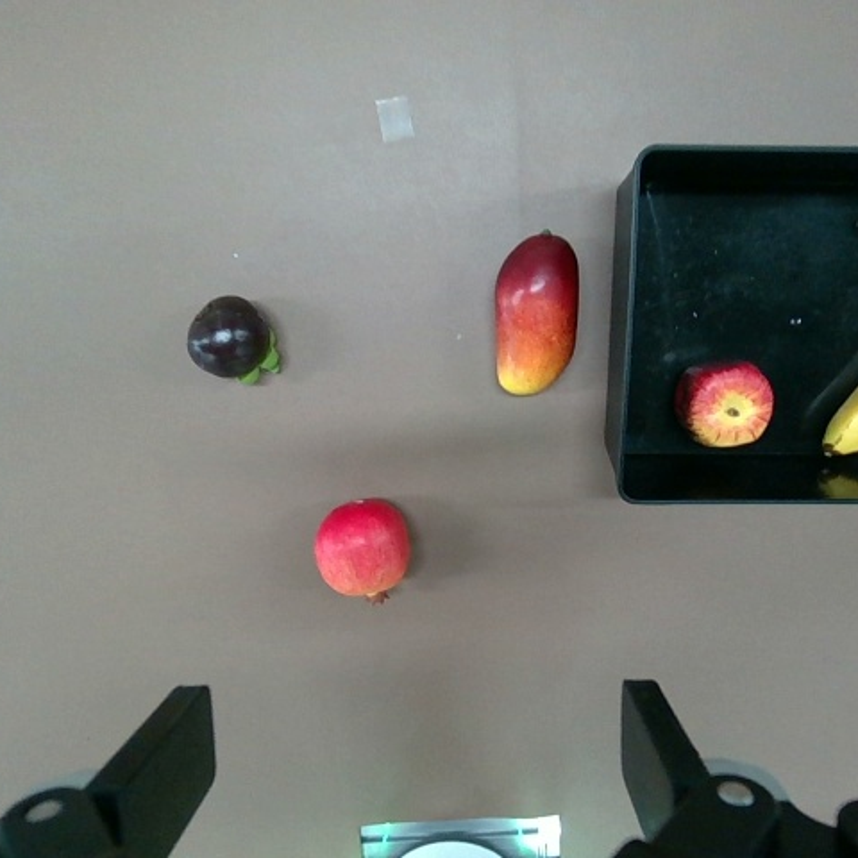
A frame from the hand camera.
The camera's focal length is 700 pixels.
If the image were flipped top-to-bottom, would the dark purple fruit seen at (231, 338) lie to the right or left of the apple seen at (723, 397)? left
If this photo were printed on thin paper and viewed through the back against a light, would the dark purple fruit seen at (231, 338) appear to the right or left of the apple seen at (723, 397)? right
